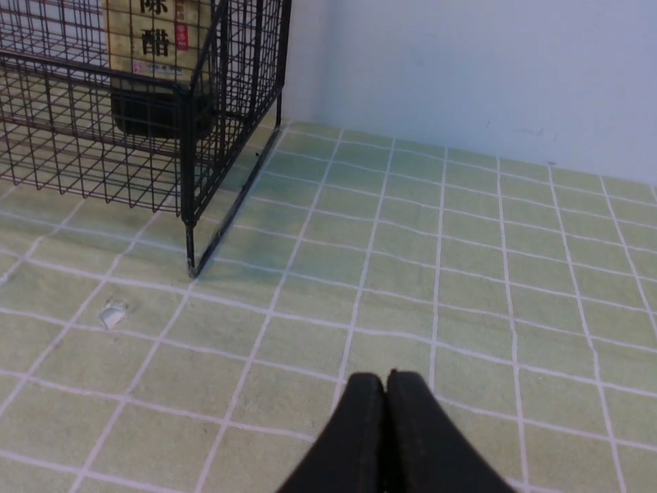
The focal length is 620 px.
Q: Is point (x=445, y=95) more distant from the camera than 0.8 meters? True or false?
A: False.
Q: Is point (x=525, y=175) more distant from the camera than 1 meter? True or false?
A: False.
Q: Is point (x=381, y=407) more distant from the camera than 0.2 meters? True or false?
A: False.
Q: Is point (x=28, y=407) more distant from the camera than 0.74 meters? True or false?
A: False.
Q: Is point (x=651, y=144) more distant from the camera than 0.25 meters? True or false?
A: True.
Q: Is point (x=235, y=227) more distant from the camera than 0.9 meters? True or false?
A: False.
